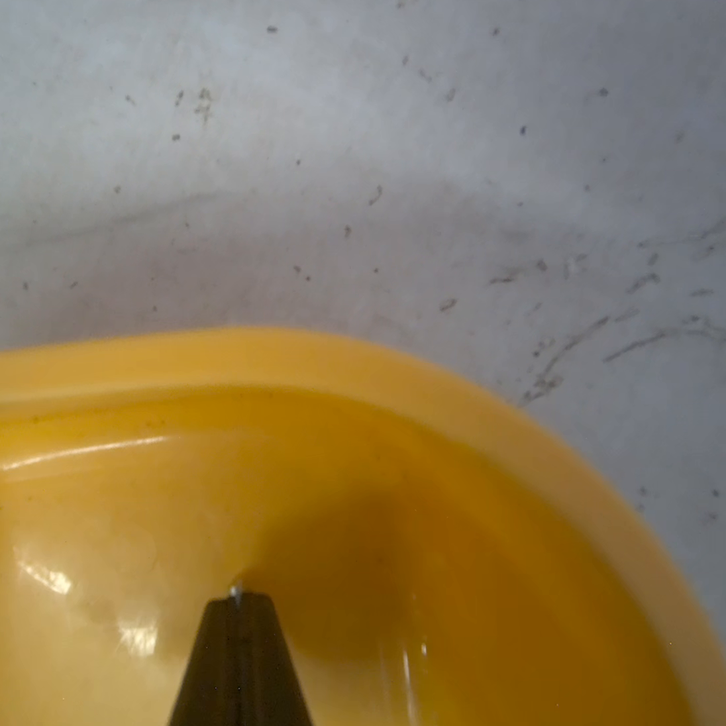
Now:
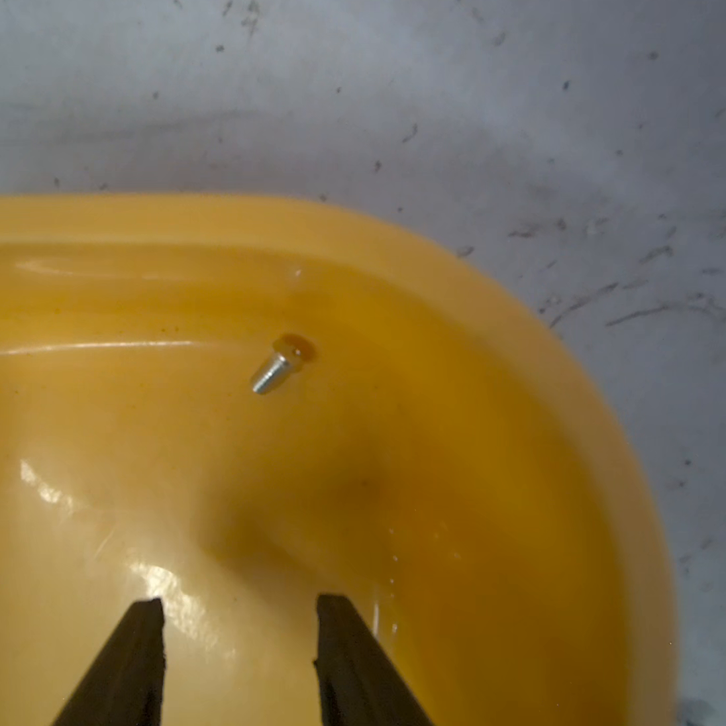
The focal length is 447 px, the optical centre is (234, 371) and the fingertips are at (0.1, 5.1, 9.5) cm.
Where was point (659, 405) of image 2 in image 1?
[674, 436]
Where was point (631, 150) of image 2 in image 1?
[599, 183]
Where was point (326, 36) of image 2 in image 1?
[280, 112]
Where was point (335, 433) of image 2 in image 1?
[340, 508]
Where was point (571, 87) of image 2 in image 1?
[528, 131]
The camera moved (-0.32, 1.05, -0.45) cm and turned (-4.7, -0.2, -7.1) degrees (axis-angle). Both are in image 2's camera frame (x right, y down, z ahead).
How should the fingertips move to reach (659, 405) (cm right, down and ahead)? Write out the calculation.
In image 1: (674, 436)
Lens distortion: small
Corrected for the turn = (674, 436) rotated by (4.7, 0.2, 7.1) degrees = (662, 452)
Parallax in y = 452 − 405 = 47 px
Pixels from centre = 452 − 371 = 81 px
Depth = (focal length × move down − pixels from centre × move ahead) ÷ parallax = (447 × 1.05 − 81 × (-0.45)) ÷ 47 = (469.35 − (-36.45)) ÷ 47 = 505.8 ÷ 47 = 10.8 cm
Right of the camera = (x − centre x) × depth ÷ focal length = (659 − 234) × 10.8 ÷ 447 = 10.3 cm
Down from the camera = (y − centre y) × depth ÷ focal length = (405 − 371) × 10.8 ÷ 447 = 0.8 cm
Offset = (right, down, depth) − fingertips = (10.3, 0.8, 10.8) − (0.1, 5.1, 9.5) = (10.2, -4.3, 1.3) cm
Between the fingers? no
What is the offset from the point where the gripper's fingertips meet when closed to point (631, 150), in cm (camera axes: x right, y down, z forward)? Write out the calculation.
In image 1: (599, 183)
Lens distortion: small
Corrected for the turn = (599, 183) rotated by (4.7, 0.2, 7.1) degrees = (638, 187)
Parallax in y = 187 − 150 = 37 px
Pixels from centre = 187 − 371 = -184 px
Depth = (focal length × move down − pixels from centre × move ahead) ÷ parallax = (447 × 1.05 − (-184) × (-0.45)) ÷ 37 = (469.35 − 82.8) ÷ 37 = 386.55 ÷ 37 = 10.4 cm
Right of the camera ≈ 9.3 cm
Down from the camera ≈ -4.8 cm
Offset = (right, down, depth) − fingertips = (9.3, -4.8, 10.4) − (0.1, 5.1, 9.5) = (9.2, -9.9, 0.9) cm
Between the fingers? no
